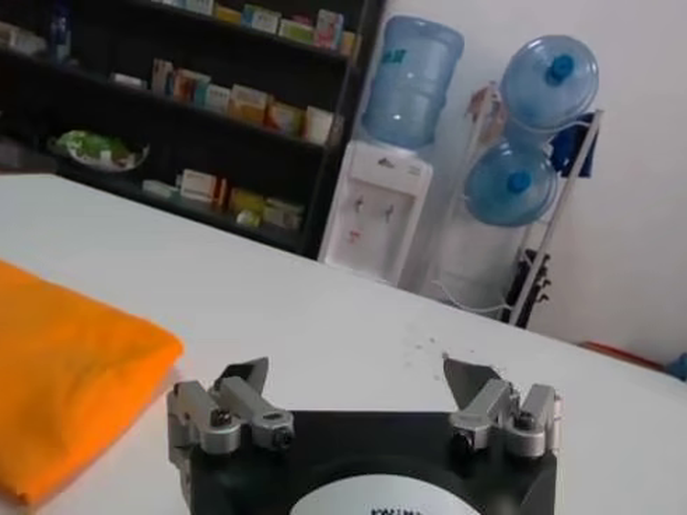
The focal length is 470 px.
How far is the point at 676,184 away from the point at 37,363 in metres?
2.049

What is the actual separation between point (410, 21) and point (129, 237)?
1.212 metres

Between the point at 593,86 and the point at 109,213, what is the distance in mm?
1322

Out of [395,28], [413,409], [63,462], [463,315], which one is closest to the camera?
[63,462]

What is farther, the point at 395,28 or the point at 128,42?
the point at 128,42

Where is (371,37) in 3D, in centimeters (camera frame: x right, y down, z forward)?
(10.1, -80.2, 169.2)

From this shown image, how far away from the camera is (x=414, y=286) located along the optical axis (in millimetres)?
1958

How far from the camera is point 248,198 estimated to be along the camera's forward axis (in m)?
1.894

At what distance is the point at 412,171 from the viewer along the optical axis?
58.90 inches

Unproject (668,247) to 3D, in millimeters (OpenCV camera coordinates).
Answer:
(1250, -40, 1794)

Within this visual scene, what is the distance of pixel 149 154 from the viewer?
78.54 inches

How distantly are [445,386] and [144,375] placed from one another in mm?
279

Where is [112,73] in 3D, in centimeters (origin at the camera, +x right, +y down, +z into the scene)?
(-97.5, -77.5, 193.1)

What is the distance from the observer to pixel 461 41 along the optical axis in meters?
1.454

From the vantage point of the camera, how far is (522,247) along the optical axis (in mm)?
1837

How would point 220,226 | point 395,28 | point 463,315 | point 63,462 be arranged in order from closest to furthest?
point 63,462 → point 463,315 → point 395,28 → point 220,226

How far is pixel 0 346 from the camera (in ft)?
0.997

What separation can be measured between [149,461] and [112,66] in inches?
81.79

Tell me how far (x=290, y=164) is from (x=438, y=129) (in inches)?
23.69

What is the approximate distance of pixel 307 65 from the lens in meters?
1.785

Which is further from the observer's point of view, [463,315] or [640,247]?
[640,247]

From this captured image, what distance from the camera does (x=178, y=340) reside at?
14.18 inches

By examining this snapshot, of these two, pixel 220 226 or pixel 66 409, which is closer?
pixel 66 409
